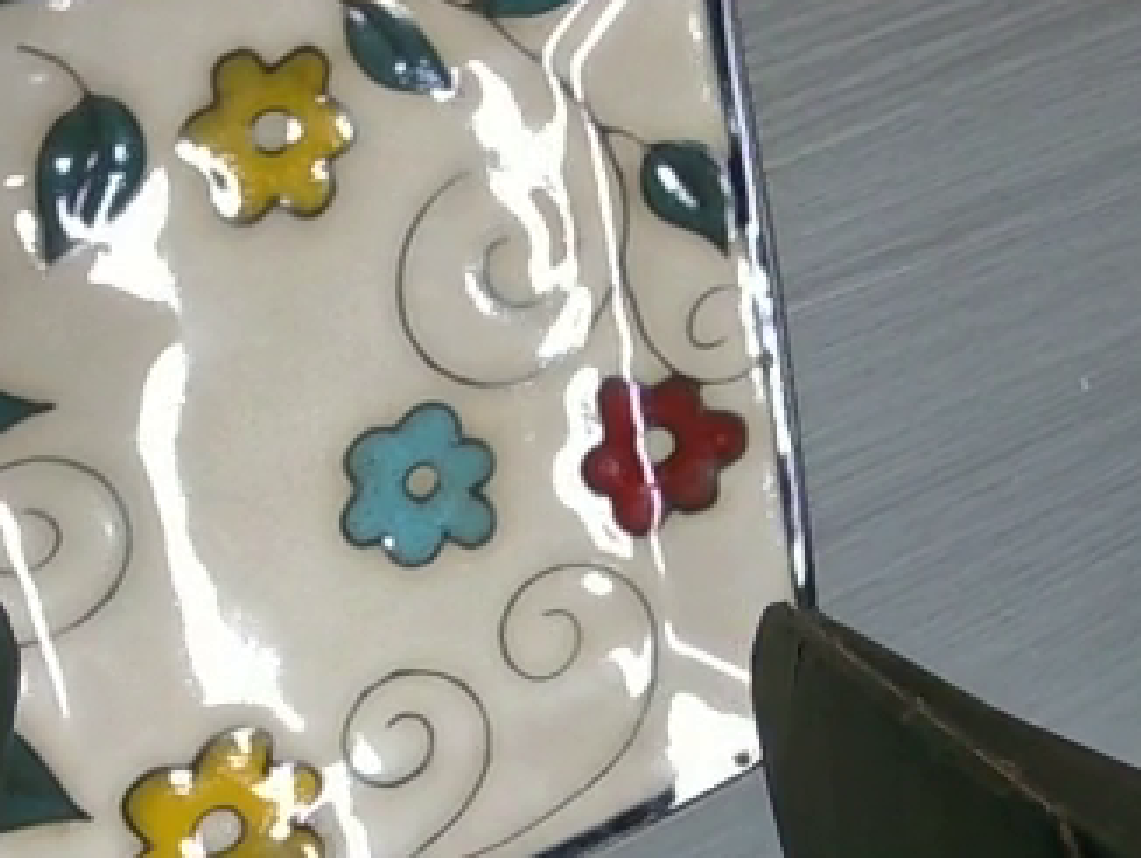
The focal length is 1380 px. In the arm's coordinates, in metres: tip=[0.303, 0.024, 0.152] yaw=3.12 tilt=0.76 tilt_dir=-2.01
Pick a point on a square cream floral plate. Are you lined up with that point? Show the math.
Square cream floral plate: at (271, 302)
Going straight down, the gripper lands at: (141, 432)
Offset right in the picture ≈ 0.026 m
Offset up in the picture ≈ 0.025 m
Picture right, in the arm's axes = (cos(yaw), sin(yaw)) = (cos(3.12), sin(3.12)) = (-1.000, 0.022)
Picture up, in the arm's axes = (-sin(yaw), cos(yaw)) = (-0.022, -1.000)
Move = offset right × picture right + offset up × picture up = 0.026 × (-1.000, 0.022) + 0.025 × (-0.022, -1.000) = (-0.027, -0.024) m
New position = tip + move = (0.303, 0.024) + (-0.027, -0.024) = (0.276, 0.000) m
Distance to move = √((-0.027)² + (-0.024)²) = 0.036 m
Lined up (within 0.02 m)? 0.036 ≥ 0.02, so no
